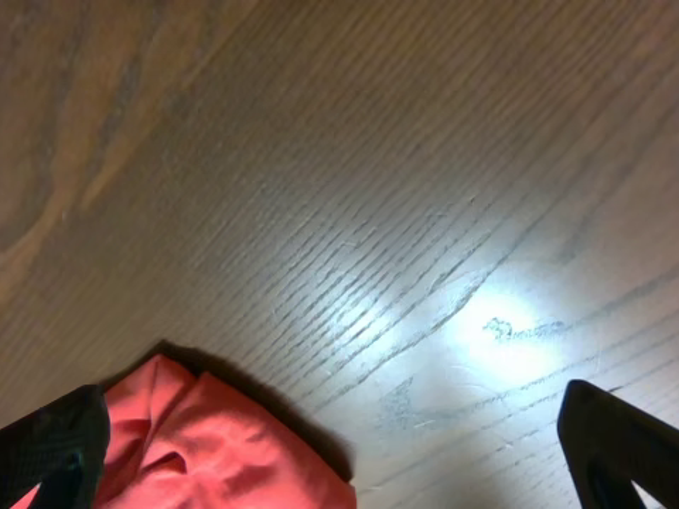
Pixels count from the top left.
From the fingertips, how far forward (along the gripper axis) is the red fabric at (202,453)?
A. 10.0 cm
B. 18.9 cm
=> A. 10.0 cm
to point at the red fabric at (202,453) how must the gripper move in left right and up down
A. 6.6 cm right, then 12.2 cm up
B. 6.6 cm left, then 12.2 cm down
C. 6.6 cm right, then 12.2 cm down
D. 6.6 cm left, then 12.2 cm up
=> B. 6.6 cm left, then 12.2 cm down
